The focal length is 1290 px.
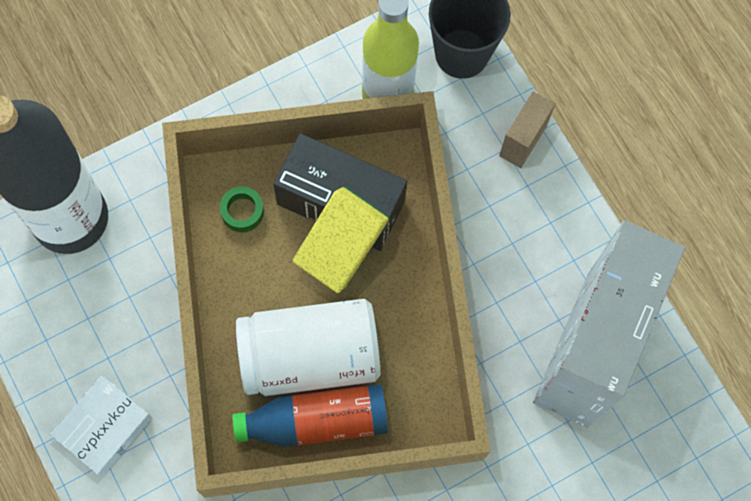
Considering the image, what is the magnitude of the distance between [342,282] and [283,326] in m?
0.082

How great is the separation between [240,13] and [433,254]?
3.940ft

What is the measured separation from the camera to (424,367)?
1.413 m

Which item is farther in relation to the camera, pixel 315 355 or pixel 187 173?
pixel 187 173

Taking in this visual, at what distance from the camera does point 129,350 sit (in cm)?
141.6

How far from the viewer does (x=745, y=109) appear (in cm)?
247.0

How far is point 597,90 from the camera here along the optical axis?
2475 mm

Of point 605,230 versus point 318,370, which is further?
point 605,230

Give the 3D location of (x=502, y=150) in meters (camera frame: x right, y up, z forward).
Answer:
(0.144, 0.113, 1.466)

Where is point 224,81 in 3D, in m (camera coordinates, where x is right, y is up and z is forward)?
(-0.287, 0.322, 2.467)

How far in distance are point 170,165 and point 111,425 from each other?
0.284 metres

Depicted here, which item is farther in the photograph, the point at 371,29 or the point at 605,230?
the point at 605,230

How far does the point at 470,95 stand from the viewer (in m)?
1.507

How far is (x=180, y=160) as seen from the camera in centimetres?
142.9

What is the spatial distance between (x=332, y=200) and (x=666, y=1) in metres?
1.397

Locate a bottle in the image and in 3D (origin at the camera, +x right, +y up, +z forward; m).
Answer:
[389,52], at (0.015, 0.206, 1.347)

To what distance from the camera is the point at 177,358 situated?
4.639 feet

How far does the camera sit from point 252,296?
143.2cm
